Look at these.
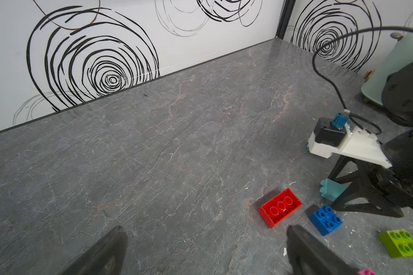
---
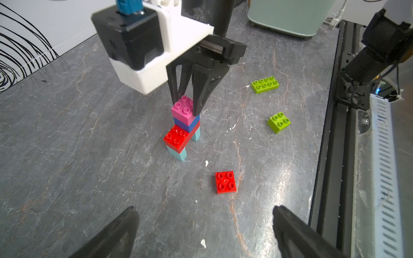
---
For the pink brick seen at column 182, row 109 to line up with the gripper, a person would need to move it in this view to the right.
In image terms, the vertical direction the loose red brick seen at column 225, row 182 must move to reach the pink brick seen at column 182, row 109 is up.
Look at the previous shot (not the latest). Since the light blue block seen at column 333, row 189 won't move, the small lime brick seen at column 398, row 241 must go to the left in the image to meet it.
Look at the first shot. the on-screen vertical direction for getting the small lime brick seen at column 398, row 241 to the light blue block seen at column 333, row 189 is up
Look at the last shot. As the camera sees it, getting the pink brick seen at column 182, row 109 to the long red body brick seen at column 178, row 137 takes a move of 10 mm left, 41 mm down and 20 mm forward.
